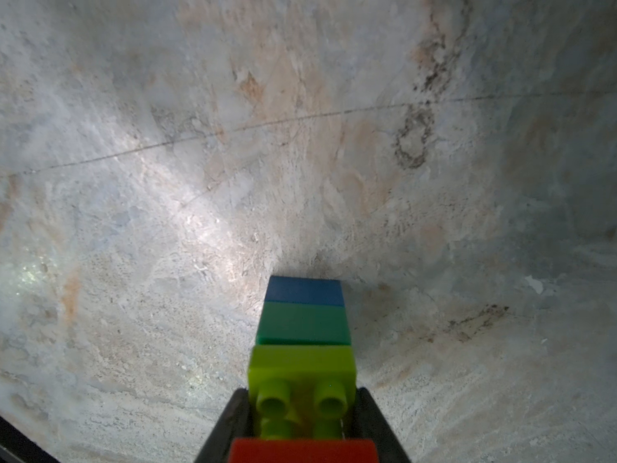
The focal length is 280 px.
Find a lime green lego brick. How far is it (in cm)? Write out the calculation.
Location: (301, 379)
Edges: (249, 391), (355, 391)
Apparent size = 355 - 249 = 106 px
Real size ≈ 3.1 cm
Distance from the camera = focal length · real size / apparent size = 280 · 3.1 / 106 = 8.2 cm
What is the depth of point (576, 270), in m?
0.123
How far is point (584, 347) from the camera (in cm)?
13.9
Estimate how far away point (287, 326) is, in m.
0.097
